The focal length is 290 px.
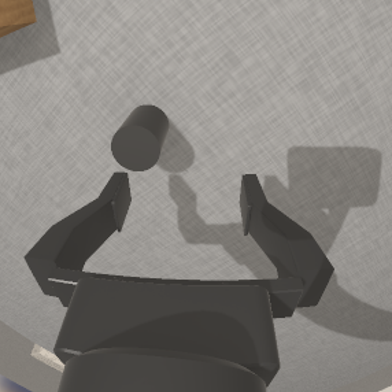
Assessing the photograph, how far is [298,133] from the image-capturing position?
18.1cm

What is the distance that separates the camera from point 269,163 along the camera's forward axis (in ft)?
0.639

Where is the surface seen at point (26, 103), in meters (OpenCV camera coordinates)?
(-0.121, -0.062, 0.176)

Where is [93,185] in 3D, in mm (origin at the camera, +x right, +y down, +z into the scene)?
(-77, -7, 212)

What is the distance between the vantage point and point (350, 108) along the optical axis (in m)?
0.169

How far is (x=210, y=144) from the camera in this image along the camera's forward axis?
7.43 inches

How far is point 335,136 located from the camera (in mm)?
181

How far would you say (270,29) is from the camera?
0.145 m

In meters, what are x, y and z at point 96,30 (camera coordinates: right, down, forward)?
(-0.061, -0.097, 0.149)

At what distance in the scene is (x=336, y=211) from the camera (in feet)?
0.711

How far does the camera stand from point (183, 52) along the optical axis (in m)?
0.156

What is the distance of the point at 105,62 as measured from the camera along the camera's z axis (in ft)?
0.525
